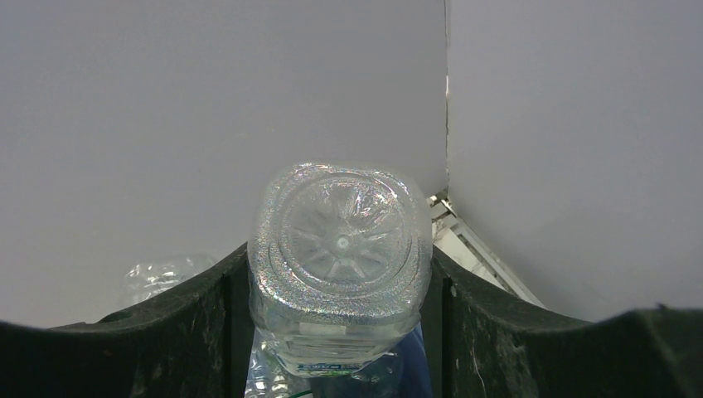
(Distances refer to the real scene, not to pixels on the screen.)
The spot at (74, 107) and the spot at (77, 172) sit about 2.4 inches from each other.
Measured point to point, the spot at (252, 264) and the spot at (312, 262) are 0.8 inches apart.
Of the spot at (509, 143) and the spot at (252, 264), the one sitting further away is the spot at (509, 143).
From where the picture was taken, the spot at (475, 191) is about 21.3 inches away.
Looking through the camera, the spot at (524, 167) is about 16.1 inches away.
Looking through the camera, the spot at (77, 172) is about 11.8 inches away.
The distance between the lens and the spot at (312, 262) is 4.6 inches.
